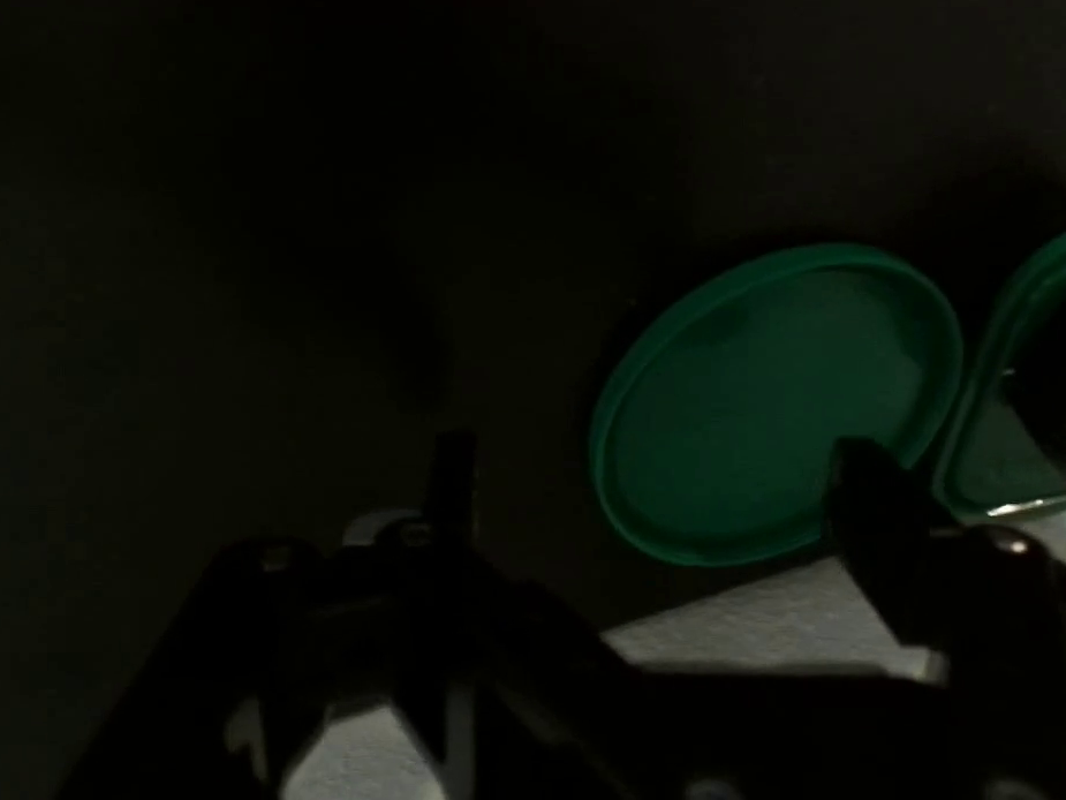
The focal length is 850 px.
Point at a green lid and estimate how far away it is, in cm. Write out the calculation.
Location: (799, 357)
Edges: (614, 526), (926, 279)
Apparent span = sqrt((926 - 614)^2 + (526 - 279)^2) = 398 px
Actual span: about 8.3 cm
Depth = focal length * actual span / apparent span = 850 * 8.3 / 398 = 17.7 cm
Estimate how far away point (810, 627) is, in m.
0.22
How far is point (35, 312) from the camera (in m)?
0.14
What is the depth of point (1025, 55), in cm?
15.0
